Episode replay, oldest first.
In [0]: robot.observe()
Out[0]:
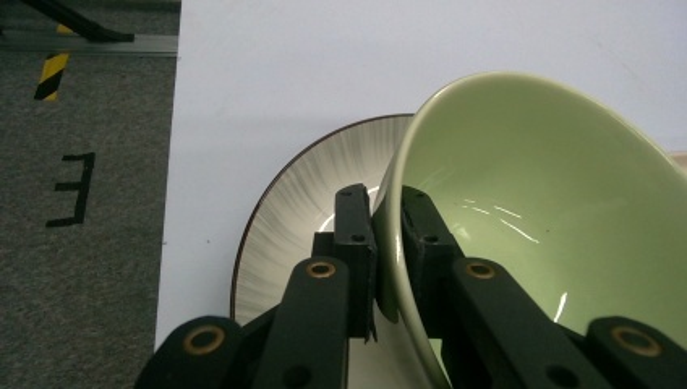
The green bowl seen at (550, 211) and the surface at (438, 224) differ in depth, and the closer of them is the surface at (438, 224).
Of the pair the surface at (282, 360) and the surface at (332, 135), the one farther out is the surface at (332, 135).
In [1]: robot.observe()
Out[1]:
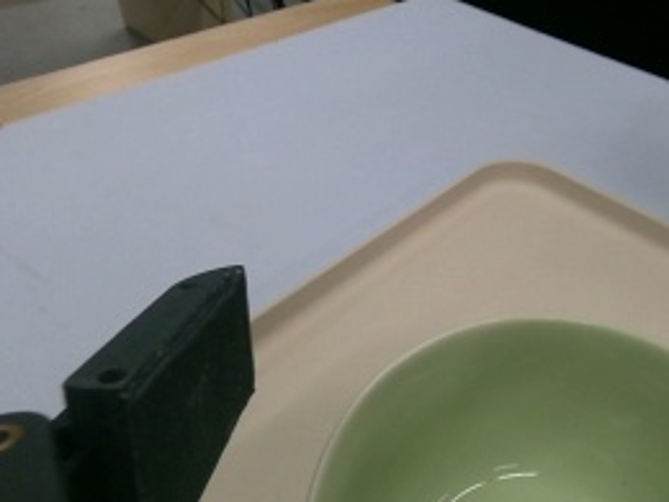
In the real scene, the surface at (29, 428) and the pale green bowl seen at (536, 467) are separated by 15.0 cm, point to point.
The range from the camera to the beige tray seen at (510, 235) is 27.8 cm.
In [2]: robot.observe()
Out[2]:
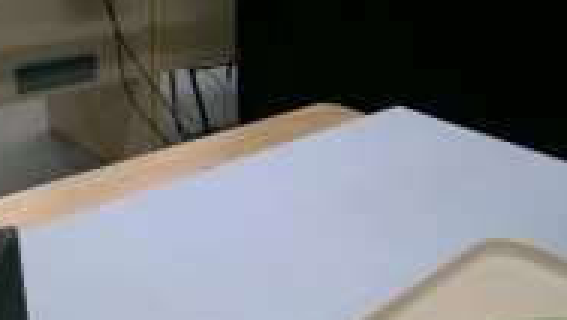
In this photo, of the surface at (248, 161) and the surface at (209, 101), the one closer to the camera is the surface at (248, 161).
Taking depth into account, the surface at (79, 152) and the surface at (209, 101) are 49.7 cm apart.
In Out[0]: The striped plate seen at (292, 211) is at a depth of 15.5 cm.
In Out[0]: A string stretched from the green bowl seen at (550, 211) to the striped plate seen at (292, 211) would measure 10.7 cm.
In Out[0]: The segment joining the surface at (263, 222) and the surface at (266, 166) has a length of 5.6 cm.
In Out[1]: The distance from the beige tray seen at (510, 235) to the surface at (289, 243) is 11.2 cm.
